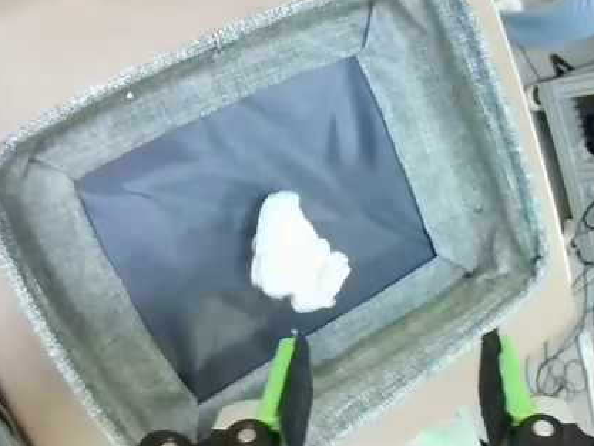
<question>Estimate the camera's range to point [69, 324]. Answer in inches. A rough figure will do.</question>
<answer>10</answer>
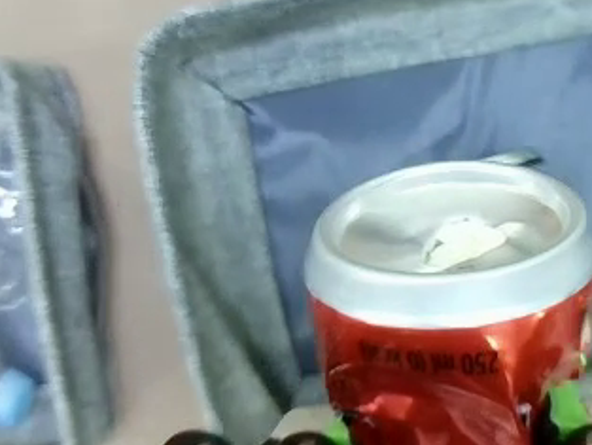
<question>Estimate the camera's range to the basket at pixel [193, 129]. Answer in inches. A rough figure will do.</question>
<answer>14</answer>
